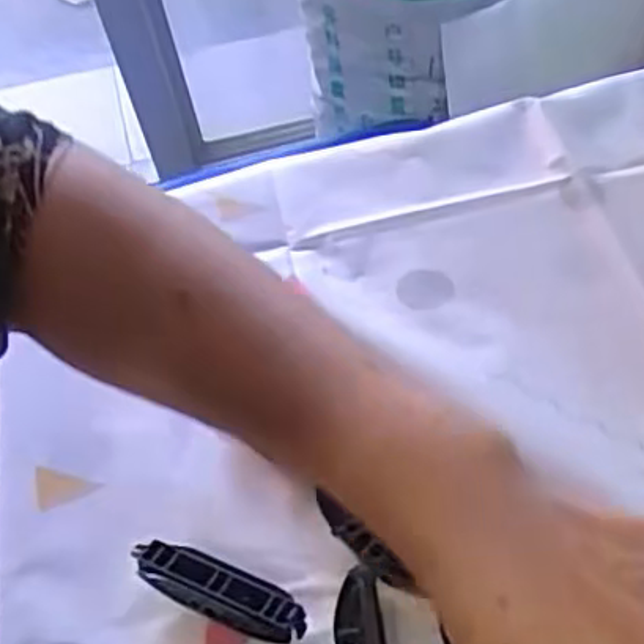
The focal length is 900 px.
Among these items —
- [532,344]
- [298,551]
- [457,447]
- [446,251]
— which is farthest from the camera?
[446,251]

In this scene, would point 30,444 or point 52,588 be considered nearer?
point 52,588

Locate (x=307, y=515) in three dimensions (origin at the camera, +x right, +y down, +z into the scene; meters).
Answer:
(-0.005, 0.089, 0.423)

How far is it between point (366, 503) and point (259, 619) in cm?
11.9

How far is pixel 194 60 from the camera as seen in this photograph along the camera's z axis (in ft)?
5.676

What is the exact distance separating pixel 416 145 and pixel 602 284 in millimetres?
159

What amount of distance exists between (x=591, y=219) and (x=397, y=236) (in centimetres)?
11.4

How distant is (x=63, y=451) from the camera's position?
1.536 feet

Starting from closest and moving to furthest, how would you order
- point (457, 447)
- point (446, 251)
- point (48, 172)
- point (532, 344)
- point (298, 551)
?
point (457, 447)
point (48, 172)
point (298, 551)
point (532, 344)
point (446, 251)

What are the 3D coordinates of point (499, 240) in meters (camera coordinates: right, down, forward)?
(0.104, -0.048, 0.514)

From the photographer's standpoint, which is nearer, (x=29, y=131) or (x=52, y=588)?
(x=29, y=131)

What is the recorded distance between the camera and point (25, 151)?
1.106 feet

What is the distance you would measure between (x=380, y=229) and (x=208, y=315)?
24.4 centimetres

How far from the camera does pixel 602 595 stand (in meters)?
0.280

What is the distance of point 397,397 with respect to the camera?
298 mm

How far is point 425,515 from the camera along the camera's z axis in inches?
11.13

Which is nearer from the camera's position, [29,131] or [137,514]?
[29,131]

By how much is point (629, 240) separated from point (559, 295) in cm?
6.0

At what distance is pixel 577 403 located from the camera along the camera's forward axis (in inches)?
17.45

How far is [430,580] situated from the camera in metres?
0.282

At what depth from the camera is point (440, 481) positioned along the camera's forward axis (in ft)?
0.938

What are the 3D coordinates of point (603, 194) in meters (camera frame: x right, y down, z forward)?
(0.170, -0.077, 0.524)

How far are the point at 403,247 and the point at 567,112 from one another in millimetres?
160
